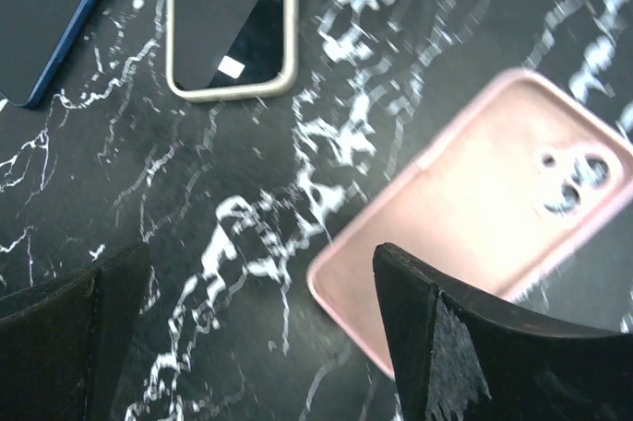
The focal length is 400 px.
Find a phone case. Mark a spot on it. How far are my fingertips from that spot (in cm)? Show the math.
Where the fingertips would meet: pixel (259, 251), depth ≈ 14.9 cm
Phone case: pixel (479, 208), depth ≈ 19.4 cm
Ahead = object depth − fingertip depth = 19.4 − 14.9 = 4.5 cm
Right of the fingertips ≈ 10.5 cm
Down from the fingertips ≈ -1.5 cm
Total distance = √(ahead² + right² + down²) = √(4.5² + 10.5² + (-1.5)²) = 11.5 cm
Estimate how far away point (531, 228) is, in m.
0.188
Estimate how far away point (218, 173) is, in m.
0.235
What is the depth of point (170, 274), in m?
0.241
